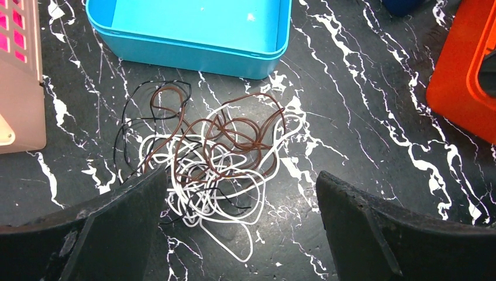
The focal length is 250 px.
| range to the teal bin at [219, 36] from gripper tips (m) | 0.197 |
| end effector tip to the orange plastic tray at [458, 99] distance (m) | 0.280 |
